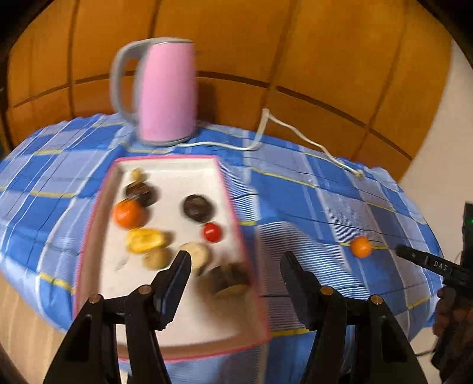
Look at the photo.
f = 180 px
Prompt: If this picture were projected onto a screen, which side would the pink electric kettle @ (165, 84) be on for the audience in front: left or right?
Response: left

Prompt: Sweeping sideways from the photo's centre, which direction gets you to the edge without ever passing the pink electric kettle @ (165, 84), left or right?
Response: right

